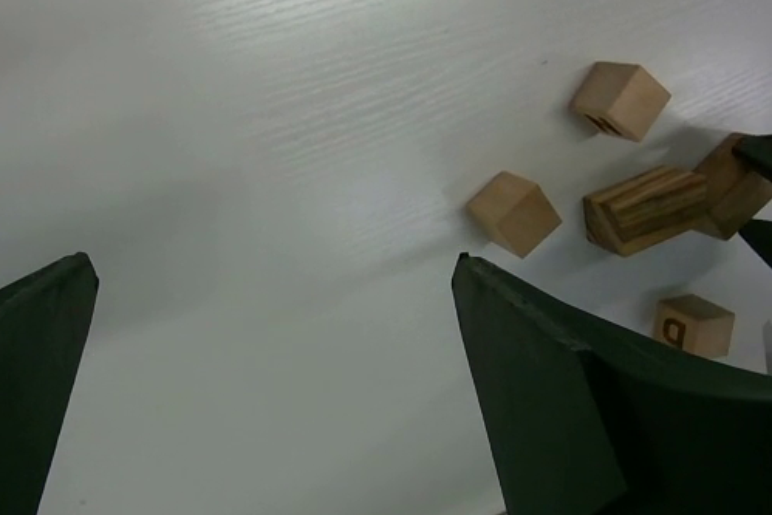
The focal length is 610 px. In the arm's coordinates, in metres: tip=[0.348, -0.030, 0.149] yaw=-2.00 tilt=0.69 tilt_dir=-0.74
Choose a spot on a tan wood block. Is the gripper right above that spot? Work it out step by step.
Tan wood block: at (741, 194)
Going straight down, the gripper lands at: (206, 171)
Gap right in the image ≈ 0.304 m
Gap up in the image ≈ -0.026 m
Image right, in the arm's axes = (cos(yaw), sin(yaw)) = (cos(-2.00), sin(-2.00)) = (-0.416, -0.909)
Image up, in the arm's axes = (-sin(yaw), cos(yaw)) = (0.909, -0.416)
Move = gap right × image right + gap up × image up = 0.304 × (-0.416, -0.909) + (-0.026) × (0.909, -0.416) = (-0.150, -0.266) m
Goal = tip + move = (0.348, -0.030) + (-0.150, -0.266) = (0.198, -0.296) m
Distance to move = √((-0.150)² + (-0.266)²) = 0.305 m
Lined up (within 0.02 m)? 0.305 ≥ 0.02, so no
